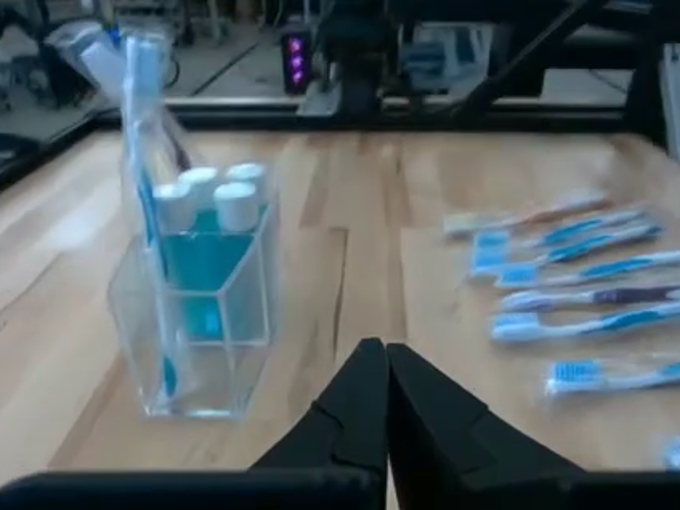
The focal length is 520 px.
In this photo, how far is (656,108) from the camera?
2.190 ft

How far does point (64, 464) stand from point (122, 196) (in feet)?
1.20

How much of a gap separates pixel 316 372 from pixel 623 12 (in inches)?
24.02

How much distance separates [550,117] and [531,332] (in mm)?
463

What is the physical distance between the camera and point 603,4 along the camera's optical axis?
0.62m

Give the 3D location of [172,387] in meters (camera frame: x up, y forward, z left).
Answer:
(-0.076, 0.294, 0.096)

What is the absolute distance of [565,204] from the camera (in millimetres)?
477

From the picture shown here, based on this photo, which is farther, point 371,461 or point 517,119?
point 517,119

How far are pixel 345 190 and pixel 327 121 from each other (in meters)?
0.19

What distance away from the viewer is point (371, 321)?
13.61 inches

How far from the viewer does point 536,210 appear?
0.47m

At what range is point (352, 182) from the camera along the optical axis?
57.5 cm

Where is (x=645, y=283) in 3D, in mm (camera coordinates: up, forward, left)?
(-21, 379, -224)

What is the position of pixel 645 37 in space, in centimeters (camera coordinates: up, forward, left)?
(26.4, 63.7, -37.1)

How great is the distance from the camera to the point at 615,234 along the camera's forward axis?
1.403 feet

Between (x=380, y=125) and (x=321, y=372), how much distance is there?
0.48 metres

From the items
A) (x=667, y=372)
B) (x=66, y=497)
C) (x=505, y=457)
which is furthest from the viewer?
(x=667, y=372)

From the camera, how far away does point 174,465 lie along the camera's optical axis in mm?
252

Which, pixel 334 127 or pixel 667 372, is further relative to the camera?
pixel 334 127

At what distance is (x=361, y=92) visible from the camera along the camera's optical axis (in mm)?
683

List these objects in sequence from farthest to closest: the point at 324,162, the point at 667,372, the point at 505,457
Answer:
the point at 324,162 > the point at 667,372 > the point at 505,457

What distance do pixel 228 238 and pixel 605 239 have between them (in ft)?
1.00

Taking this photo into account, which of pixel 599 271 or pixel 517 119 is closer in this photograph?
pixel 599 271
